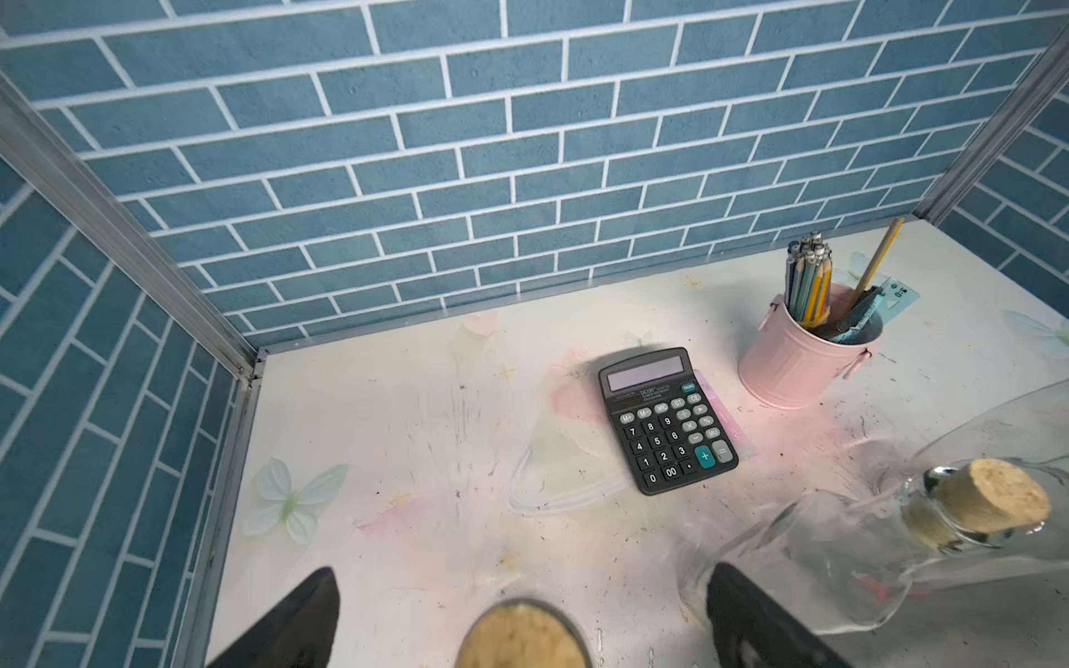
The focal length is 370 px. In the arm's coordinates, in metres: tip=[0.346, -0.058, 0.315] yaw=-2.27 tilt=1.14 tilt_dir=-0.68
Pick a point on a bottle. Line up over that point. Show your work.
Bottle: at (837, 558)
Going straight down, the gripper lands at: (531, 645)
Gap right in the image: about 0.152 m
Gap up in the image: about 0.023 m
Image right, in the arm's axes = (cos(yaw), sin(yaw)) = (cos(-2.27), sin(-2.27)) = (-0.644, -0.765)
Image up, in the arm's axes = (-sin(yaw), cos(yaw)) = (0.765, -0.644)
Move = gap right * image right + gap up * image up = 0.152 * (-0.644, -0.765) + 0.023 * (0.765, -0.644) = (-0.080, -0.131) m
Target = tip + move = (0.346, -0.058) + (-0.080, -0.131) = (0.266, -0.189) m
Distance to move = sqrt((-0.080)^2 + (-0.131)^2) = 0.153 m
Already lined up (within 0.02 m)? 0.153 >= 0.02, so no
